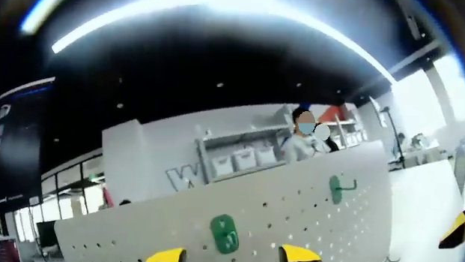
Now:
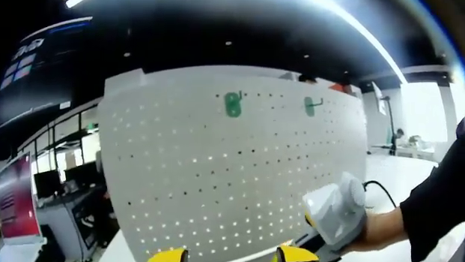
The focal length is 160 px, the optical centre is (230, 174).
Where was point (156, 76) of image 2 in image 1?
[153, 125]
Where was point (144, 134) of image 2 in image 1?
out of view
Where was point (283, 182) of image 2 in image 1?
out of view
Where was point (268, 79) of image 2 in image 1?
[278, 169]
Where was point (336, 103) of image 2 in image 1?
[363, 163]
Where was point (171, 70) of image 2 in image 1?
[167, 119]
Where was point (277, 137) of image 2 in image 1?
hidden
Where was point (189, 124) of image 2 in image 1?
out of view
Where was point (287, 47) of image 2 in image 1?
[278, 79]
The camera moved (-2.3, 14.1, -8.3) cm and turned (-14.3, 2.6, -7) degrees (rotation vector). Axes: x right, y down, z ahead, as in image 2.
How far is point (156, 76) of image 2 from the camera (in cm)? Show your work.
In image 1: (153, 125)
Lens distortion: too large to triangulate
Depth by eye ~ 218.7 cm
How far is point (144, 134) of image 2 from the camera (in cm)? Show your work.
In image 1: out of view, so can't triangulate
Depth by eye ~ 22.5 cm
